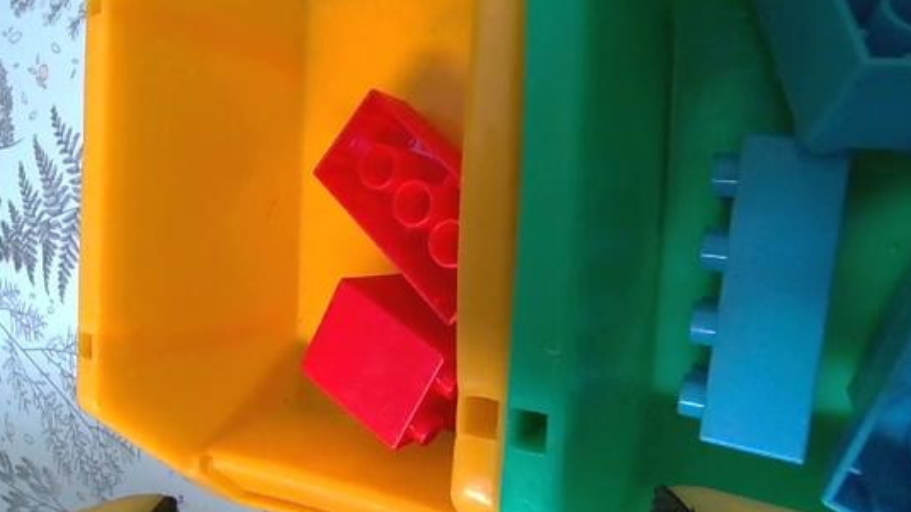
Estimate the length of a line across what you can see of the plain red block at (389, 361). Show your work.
Physical span ≈ 3.6 cm
Edges: (347, 411), (432, 313)
Span in pixels = √((432 - 347)² + (411 - 313)²) = 130 px
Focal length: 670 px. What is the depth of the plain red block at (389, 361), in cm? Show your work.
Depth = focal length · physical span / span in pixels = 670 · 3.6 / 130 = 18.6 cm
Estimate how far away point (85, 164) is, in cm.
17.3
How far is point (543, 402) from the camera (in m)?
0.11
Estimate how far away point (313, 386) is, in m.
0.23
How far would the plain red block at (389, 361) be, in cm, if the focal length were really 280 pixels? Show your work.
Depth = focal length · physical span / span in pixels = 280 · 3.6 / 130 = 7.8 cm
